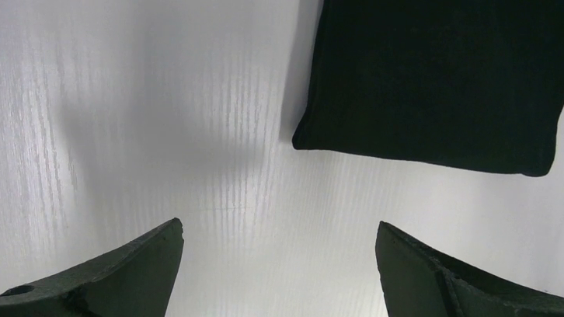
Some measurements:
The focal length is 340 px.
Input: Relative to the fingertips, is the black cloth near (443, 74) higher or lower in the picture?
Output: higher
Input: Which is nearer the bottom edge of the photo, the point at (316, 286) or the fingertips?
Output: the point at (316, 286)
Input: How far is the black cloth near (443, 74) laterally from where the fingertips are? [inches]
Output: right 4 in
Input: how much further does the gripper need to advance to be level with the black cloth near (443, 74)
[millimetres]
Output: 125 mm
